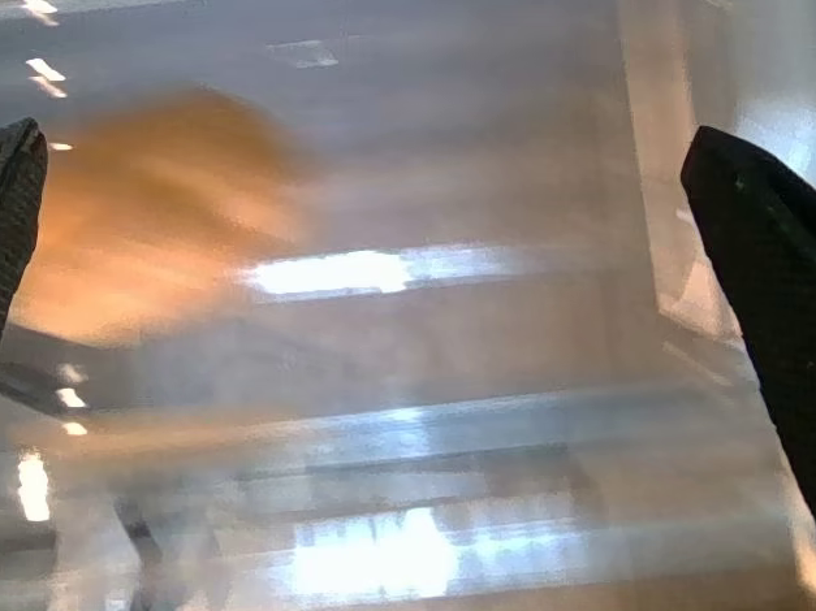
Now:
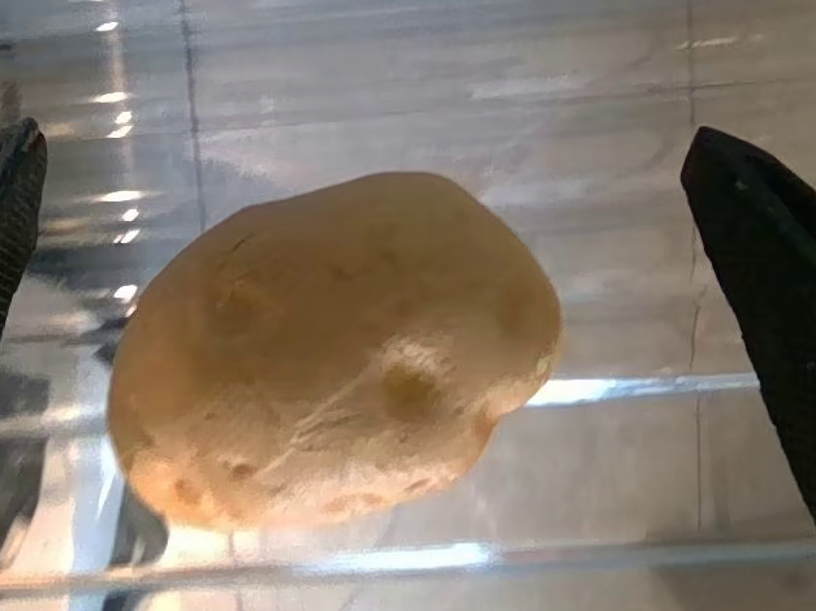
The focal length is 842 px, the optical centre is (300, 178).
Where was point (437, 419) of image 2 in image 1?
[213, 230]
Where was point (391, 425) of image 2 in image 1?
[181, 231]
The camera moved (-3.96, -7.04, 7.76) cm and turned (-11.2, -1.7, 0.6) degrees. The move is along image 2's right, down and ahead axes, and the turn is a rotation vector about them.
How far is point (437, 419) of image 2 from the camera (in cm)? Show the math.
Same point in image 1: (213, 230)
Lens distortion: small
Corrected for the turn = (213, 230) rotated by (11.2, 1.7, -0.6) degrees = (237, 66)
Disparity in y = 66 − 419 = -353 px
Pixels from centre = 66 − 178 = -112 px
Depth = (focal length × move down − pixels from centre × move ahead) ÷ disparity = (842 × (-7.04) − (-112) × 7.76) ÷ (-353) = (-5927.68 − (-869.12)) ÷ (-353) = -5058.56 ÷ (-353) = 14.3 cm
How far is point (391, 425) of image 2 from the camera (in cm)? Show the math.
Same point in image 1: (181, 231)
Lens distortion: small
Corrected for the turn = (181, 231) rotated by (11.2, 1.7, -0.6) degrees = (205, 67)
Disparity in y = 67 − 425 = -358 px
Pixels from centre = 67 − 178 = -111 px
Depth = (focal length × move down − pixels from centre × move ahead) ÷ disparity = (842 × (-7.04) − (-111) × 7.76) ÷ (-358) = (-5927.68 − (-861.36)) ÷ (-358) = -5066.32 ÷ (-358) = 14.2 cm
